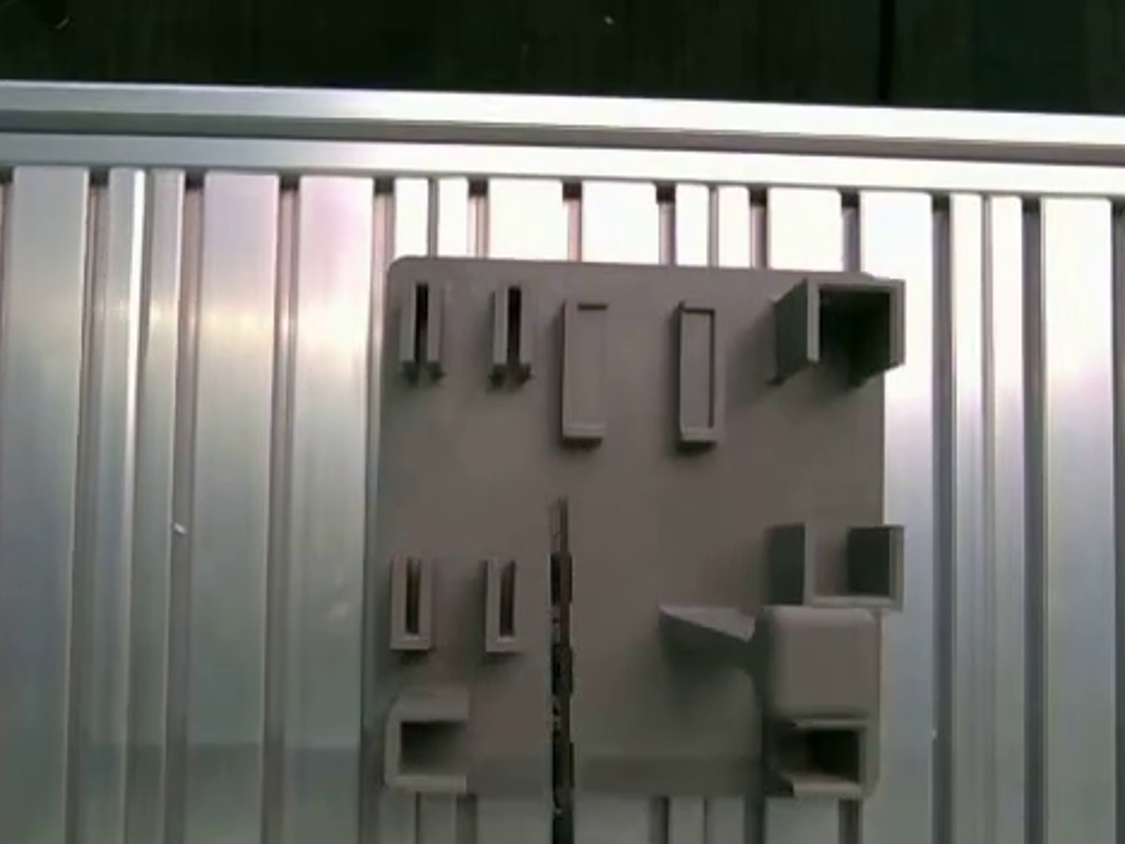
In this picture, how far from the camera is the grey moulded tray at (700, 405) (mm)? Roughly 383 millimetres.
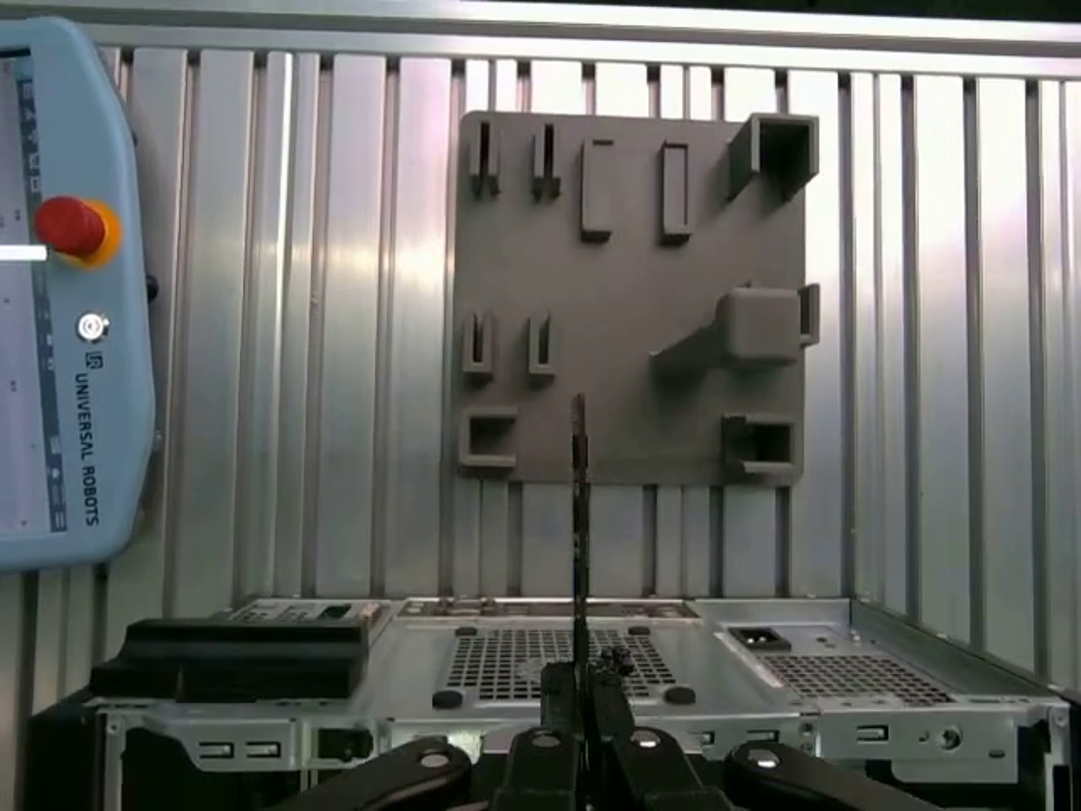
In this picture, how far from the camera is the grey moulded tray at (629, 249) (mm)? Roughly 392 millimetres.
